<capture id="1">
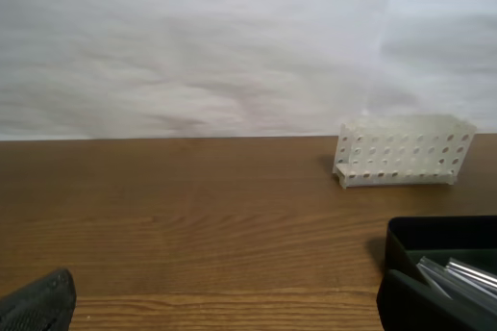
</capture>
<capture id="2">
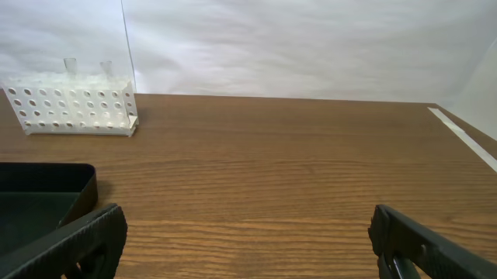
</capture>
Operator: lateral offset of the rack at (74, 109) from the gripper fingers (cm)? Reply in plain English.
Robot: 30.8 cm to the left, approximately.
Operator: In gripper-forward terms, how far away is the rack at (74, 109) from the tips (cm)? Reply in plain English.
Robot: Something like 29.0 cm.
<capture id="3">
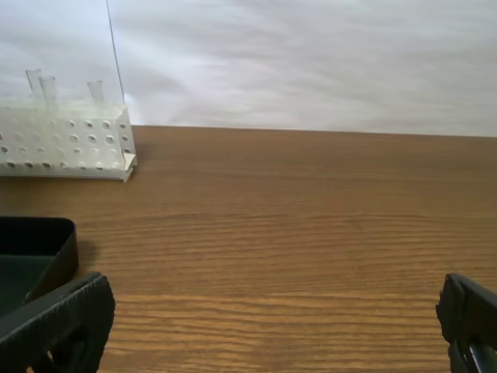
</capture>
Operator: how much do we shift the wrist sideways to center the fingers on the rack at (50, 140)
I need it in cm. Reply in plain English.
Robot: Should be 29.8 cm to the left.
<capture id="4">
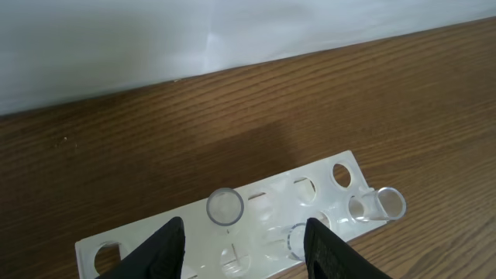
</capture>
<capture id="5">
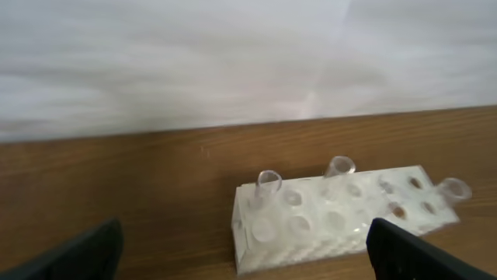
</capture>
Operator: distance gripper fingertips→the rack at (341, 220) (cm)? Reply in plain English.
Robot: The rack at (341, 220) is 13.4 cm away.
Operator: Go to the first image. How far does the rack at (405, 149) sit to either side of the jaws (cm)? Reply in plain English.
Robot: Approximately 25.1 cm to the right.
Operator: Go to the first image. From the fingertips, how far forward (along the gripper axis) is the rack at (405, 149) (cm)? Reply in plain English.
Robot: 35.3 cm forward.
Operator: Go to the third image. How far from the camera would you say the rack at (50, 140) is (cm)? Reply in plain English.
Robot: Its depth is about 41.2 cm.
